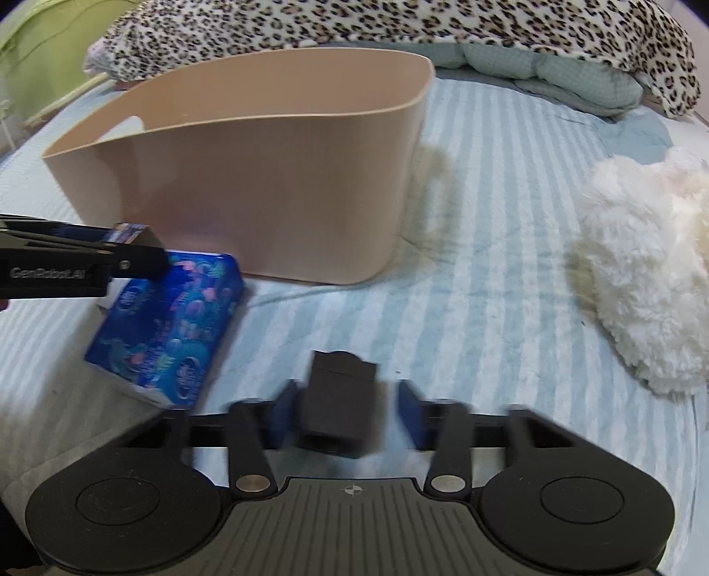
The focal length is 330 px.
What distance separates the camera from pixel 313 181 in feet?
0.459

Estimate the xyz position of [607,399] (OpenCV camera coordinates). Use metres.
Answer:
(0.156, 0.055, 0.155)

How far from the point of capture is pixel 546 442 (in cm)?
7.2

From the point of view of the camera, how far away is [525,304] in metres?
0.195

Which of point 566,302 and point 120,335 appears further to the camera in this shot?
point 566,302

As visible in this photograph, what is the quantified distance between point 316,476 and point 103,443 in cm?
13.4

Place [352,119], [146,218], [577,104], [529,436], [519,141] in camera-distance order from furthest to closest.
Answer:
1. [577,104]
2. [519,141]
3. [146,218]
4. [352,119]
5. [529,436]

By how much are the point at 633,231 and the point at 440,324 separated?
0.129m

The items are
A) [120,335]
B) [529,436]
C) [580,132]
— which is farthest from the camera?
[580,132]

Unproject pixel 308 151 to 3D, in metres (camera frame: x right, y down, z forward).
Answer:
(-0.019, -0.067, 0.127)

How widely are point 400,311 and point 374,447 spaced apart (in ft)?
0.270

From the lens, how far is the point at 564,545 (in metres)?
0.035

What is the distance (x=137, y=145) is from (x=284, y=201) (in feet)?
0.286

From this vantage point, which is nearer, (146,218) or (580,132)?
(146,218)

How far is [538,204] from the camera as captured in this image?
0.256 m

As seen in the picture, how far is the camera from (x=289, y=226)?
0.166 m

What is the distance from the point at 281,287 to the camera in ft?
0.684

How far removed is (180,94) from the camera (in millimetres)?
278

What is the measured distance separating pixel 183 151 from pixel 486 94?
0.509 meters

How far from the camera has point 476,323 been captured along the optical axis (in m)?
0.190

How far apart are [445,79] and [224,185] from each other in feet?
1.781

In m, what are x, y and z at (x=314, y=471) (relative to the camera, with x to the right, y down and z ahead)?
(-0.019, 0.077, 0.146)

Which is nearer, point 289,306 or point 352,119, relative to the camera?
point 352,119
